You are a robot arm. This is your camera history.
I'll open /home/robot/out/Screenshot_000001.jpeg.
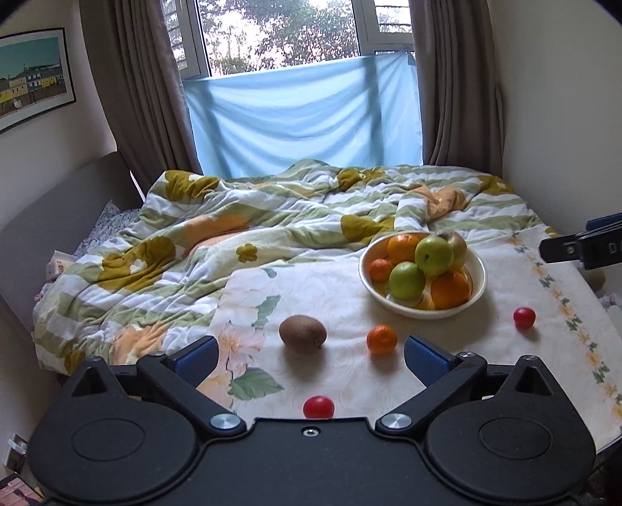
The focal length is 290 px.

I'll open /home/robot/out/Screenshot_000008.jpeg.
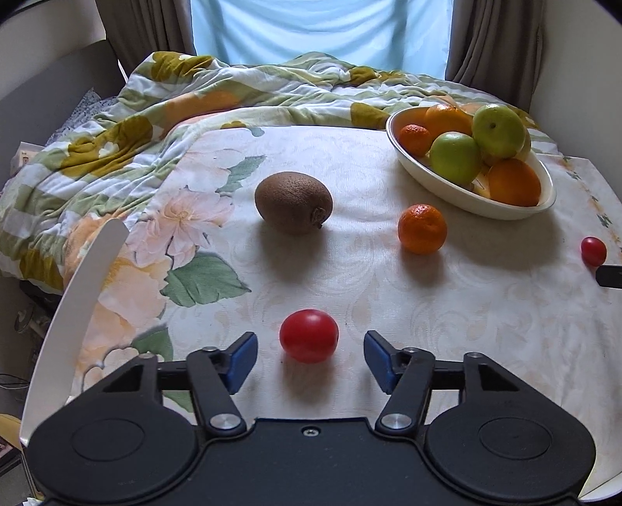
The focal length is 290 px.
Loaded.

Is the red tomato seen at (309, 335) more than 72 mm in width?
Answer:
no
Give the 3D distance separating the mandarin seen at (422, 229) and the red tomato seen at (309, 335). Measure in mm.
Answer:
106 mm
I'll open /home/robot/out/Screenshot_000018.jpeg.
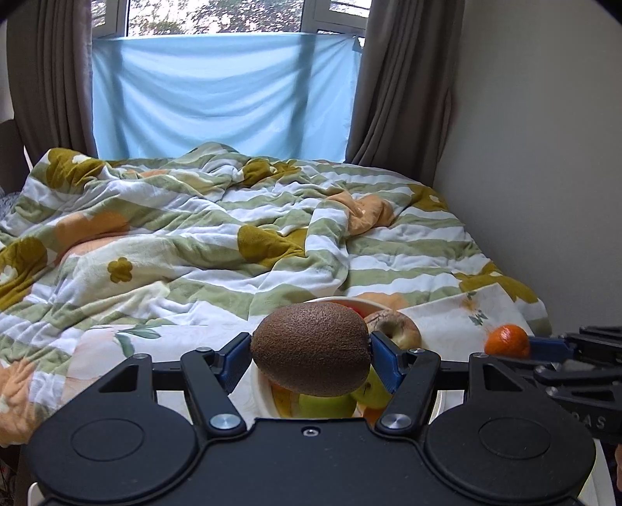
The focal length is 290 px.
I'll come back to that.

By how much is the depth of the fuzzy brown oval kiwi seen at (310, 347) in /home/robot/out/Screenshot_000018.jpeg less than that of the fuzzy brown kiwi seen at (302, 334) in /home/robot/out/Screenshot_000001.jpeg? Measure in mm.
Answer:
217 mm
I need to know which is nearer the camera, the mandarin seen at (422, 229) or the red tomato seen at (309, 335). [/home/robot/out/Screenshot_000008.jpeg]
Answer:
the red tomato
